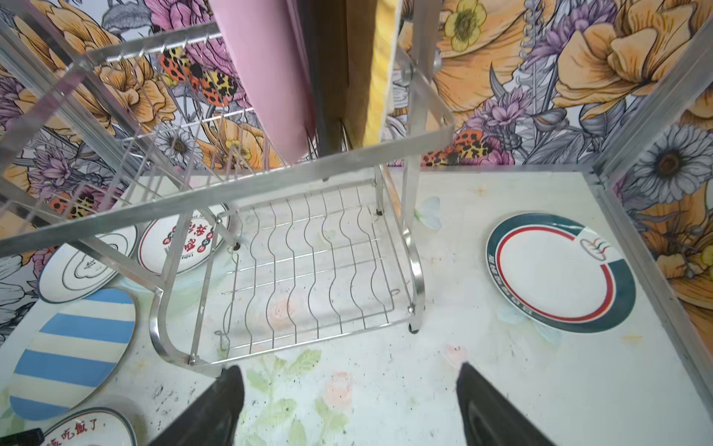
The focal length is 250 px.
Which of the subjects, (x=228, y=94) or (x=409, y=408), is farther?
(x=228, y=94)

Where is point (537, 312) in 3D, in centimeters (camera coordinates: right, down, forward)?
(28.5, 11.2, 37.8)

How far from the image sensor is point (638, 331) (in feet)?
1.171

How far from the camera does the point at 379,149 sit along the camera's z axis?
127mm

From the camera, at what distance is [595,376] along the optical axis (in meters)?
0.334

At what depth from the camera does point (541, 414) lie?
319mm

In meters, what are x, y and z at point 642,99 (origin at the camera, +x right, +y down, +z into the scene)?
(0.524, -0.224, 0.447)

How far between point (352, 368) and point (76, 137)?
787mm

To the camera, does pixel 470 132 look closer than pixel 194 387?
No

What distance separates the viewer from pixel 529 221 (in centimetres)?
45.4

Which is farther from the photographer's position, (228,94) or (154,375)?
(228,94)

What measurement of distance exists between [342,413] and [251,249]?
0.319m

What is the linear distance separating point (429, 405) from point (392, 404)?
0.050 m

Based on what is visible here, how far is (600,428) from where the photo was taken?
305 mm

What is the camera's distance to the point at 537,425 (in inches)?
12.37

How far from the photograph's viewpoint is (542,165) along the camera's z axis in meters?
0.557

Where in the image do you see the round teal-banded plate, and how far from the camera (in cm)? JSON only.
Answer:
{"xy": [555, 270], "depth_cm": 41.2}

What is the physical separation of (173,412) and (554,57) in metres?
0.792
